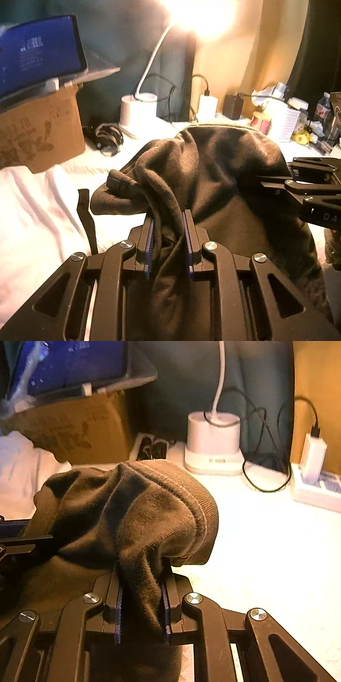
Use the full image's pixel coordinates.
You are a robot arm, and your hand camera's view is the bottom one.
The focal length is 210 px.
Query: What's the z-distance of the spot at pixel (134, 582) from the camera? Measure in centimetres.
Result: 9.1 centimetres
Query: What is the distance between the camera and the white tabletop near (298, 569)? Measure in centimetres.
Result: 18.8 centimetres
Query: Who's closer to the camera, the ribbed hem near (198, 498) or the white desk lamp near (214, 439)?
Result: the ribbed hem
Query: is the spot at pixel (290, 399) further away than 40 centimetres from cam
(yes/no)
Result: no
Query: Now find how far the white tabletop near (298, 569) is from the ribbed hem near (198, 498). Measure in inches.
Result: 6.4 inches
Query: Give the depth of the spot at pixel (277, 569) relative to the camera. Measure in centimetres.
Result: 19.2 centimetres
